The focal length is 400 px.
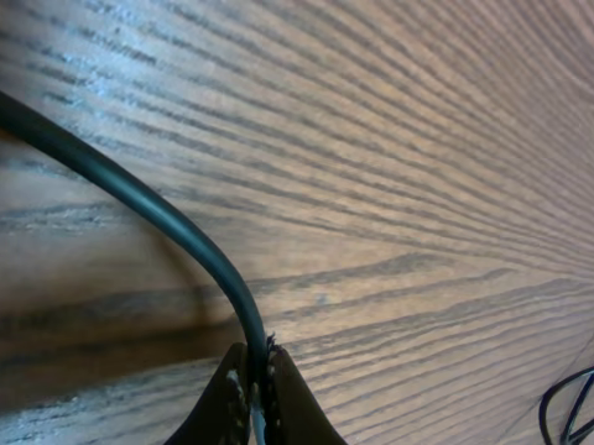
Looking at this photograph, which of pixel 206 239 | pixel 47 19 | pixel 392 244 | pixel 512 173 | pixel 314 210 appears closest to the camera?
pixel 47 19

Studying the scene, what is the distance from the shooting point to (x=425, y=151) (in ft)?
0.414

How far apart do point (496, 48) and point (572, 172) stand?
4.15 inches

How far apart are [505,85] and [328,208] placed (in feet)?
0.275

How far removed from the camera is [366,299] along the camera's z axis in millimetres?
132

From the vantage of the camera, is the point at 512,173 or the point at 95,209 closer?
the point at 95,209

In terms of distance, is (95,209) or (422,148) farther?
(422,148)

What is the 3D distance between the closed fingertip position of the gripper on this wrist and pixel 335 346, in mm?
42

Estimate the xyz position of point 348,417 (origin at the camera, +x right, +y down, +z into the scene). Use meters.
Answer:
(0.019, 0.072, 0.149)

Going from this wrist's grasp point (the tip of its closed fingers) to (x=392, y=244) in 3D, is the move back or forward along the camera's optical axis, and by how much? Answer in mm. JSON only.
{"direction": "forward", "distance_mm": 36}

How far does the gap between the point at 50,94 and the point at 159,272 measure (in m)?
0.039

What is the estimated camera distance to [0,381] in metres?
0.069

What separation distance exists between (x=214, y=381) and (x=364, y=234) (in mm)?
65

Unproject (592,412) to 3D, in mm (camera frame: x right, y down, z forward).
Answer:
(317, 205, 458)

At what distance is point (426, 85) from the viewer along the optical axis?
0.384 ft

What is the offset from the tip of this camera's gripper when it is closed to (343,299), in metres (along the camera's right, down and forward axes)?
(0.023, -0.010, 0.030)

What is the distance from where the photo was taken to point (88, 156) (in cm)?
6.3

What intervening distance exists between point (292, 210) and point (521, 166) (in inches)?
4.60

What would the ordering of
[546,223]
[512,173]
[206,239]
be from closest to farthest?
[206,239], [512,173], [546,223]

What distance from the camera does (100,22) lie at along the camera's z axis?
0.203 feet

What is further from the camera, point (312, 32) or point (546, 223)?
point (546, 223)

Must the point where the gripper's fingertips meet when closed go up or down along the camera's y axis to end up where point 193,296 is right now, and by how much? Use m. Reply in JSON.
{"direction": "up", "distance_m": 0.017}

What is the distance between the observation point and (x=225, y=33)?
76 millimetres

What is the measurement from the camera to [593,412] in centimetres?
46.3

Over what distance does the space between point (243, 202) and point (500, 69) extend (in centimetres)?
10.3

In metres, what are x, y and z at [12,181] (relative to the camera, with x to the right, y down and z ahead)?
(-0.046, -0.007, 0.061)

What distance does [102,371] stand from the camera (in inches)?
3.18
